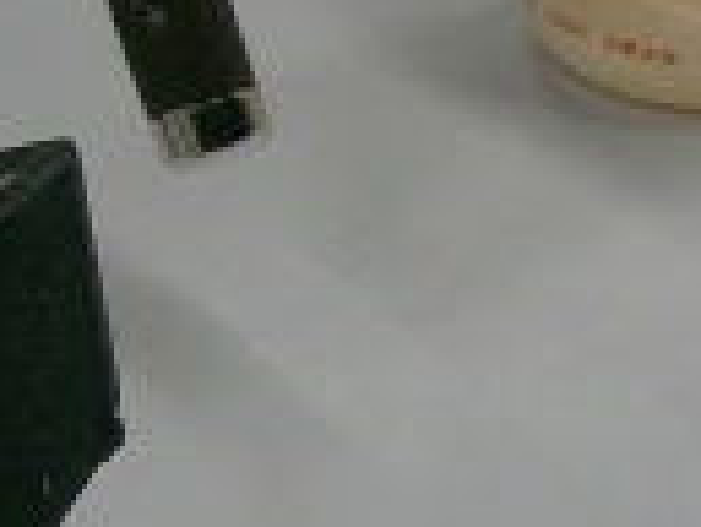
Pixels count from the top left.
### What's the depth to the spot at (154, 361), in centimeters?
Roughly 23.9 centimeters from the viewpoint.

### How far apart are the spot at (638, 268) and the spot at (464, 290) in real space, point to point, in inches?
Around 1.4 inches, point to point.

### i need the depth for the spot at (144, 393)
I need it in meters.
I'd estimate 0.232 meters.

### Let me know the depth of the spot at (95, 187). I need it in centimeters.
It's about 28.9 centimeters away.

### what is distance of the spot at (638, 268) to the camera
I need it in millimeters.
Around 234 millimeters.

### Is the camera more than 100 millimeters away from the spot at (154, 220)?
Yes.

